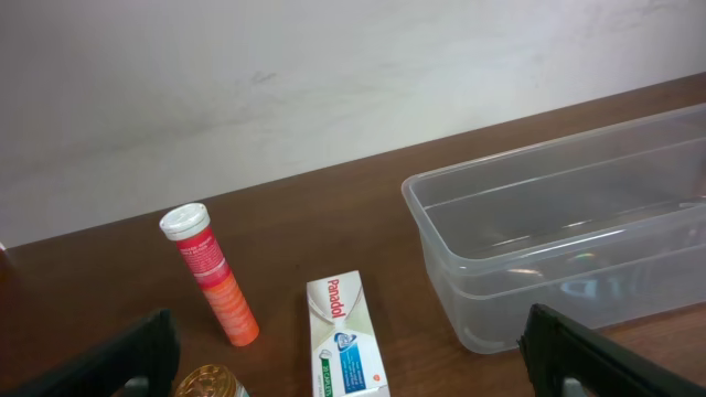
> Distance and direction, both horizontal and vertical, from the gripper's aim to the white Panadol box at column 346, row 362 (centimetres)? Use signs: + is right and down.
(-0.4, +14.5)
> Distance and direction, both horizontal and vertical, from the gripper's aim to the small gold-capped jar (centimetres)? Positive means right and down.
(-9.3, +13.7)
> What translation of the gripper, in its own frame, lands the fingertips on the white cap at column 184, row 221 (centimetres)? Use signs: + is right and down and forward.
(-11.9, +5.3, +15.0)
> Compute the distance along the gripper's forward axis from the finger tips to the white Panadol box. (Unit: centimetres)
10.7
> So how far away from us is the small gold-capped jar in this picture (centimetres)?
23.2
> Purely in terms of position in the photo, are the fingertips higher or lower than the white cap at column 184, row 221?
lower
